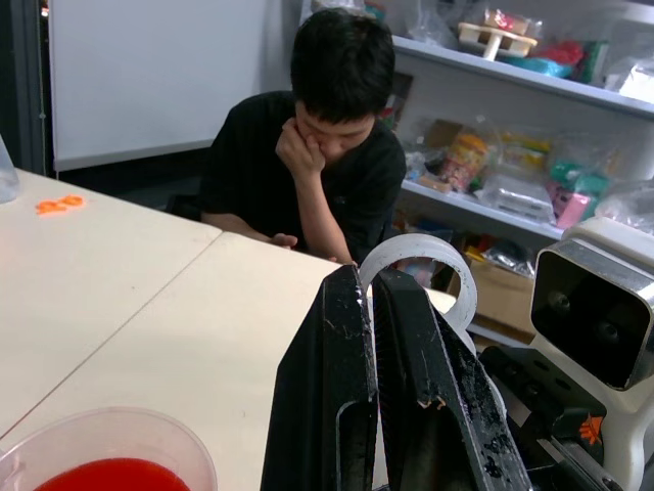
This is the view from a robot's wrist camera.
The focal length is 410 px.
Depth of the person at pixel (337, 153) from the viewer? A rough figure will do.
805 mm.
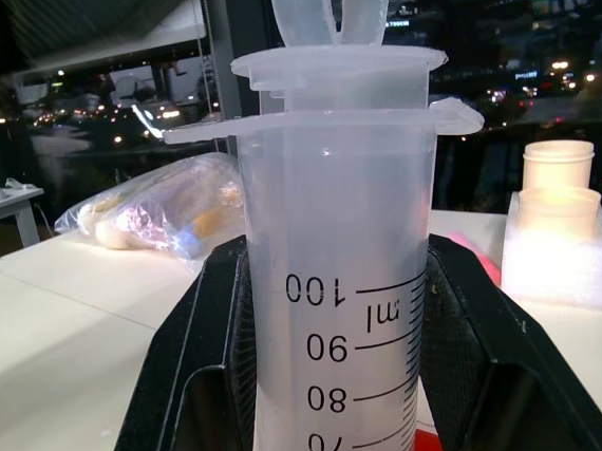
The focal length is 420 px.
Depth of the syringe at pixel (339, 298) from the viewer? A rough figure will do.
70 mm.
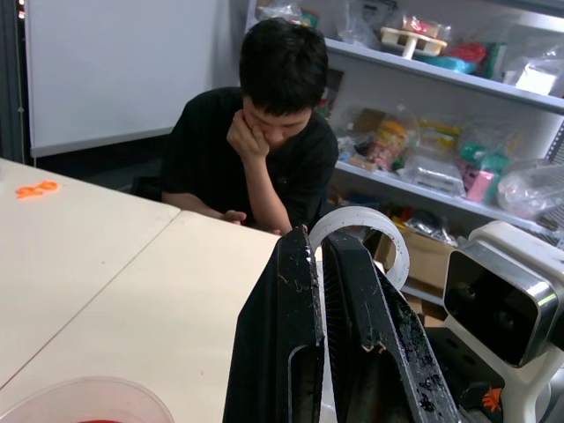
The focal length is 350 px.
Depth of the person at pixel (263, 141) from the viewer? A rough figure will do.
793 mm.
